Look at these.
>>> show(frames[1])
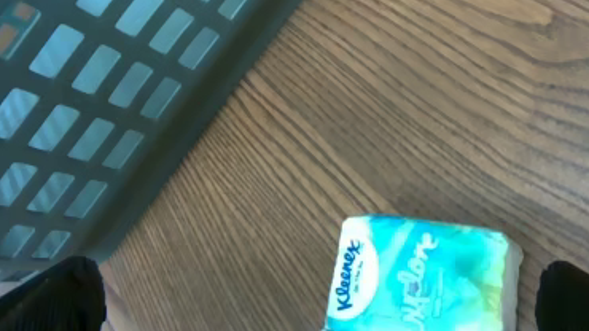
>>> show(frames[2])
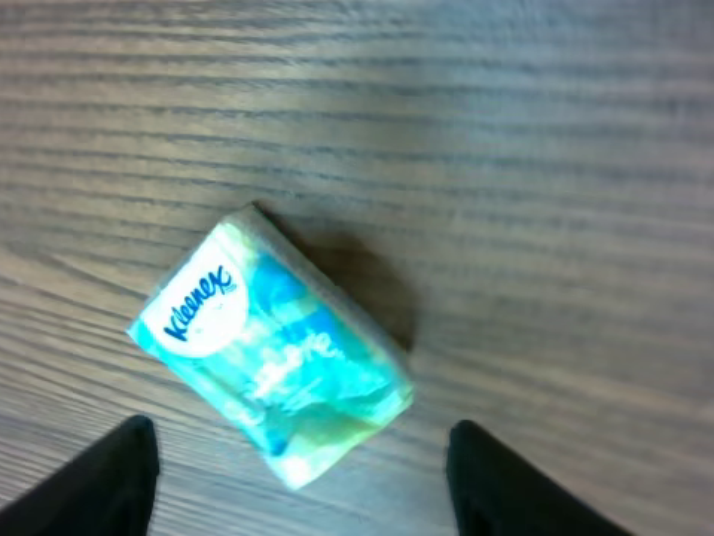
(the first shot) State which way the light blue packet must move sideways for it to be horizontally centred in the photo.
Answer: left
